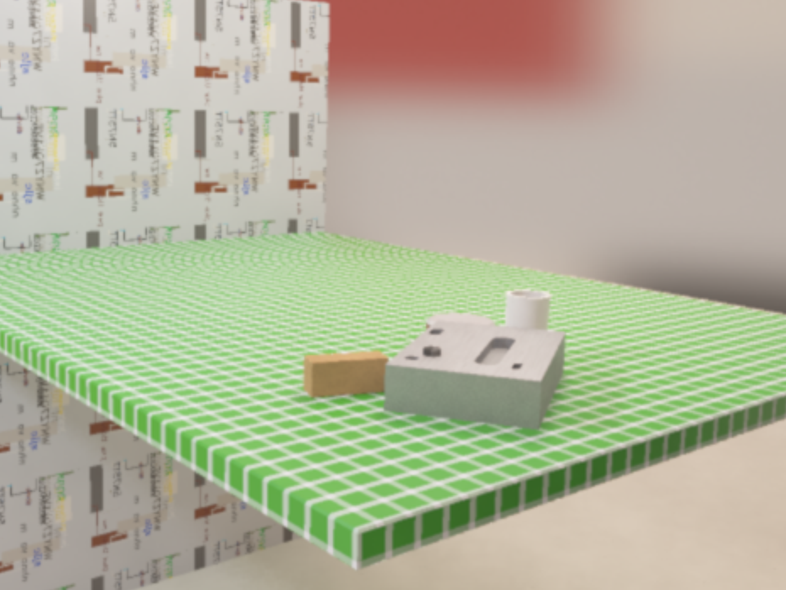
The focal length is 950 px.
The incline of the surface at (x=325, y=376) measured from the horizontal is 90 deg.
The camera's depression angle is 11 deg.
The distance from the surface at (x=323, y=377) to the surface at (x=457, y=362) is 135 mm.
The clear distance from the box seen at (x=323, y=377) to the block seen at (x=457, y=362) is 14 mm.
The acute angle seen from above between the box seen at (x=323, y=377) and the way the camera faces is 67 deg.
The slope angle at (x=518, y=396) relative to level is 90 deg.
